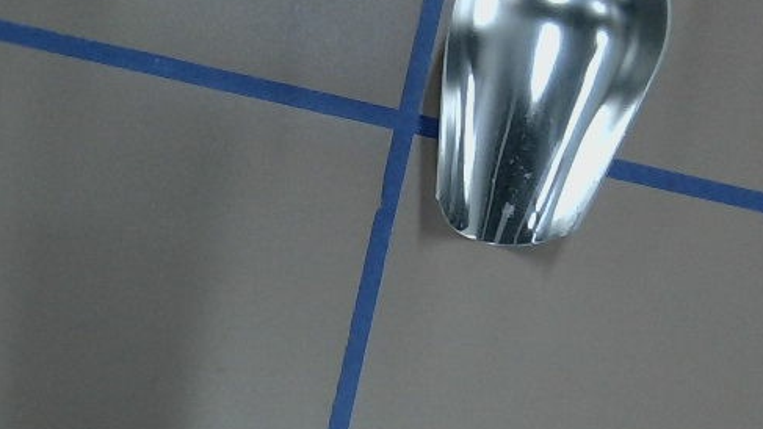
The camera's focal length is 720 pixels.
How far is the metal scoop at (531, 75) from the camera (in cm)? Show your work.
Physical span ~ 9.2 cm
Opposite edges: (444, 53), (642, 103)
Span in the image = sqrt((642 - 444)**2 + (103 - 53)**2) = 204 px
Distance = focal length * physical span / span in the image = 720 * 9.2 / 204 = 32.5 cm
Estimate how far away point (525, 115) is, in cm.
33.0
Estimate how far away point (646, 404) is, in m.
0.367
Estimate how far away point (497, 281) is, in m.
0.360
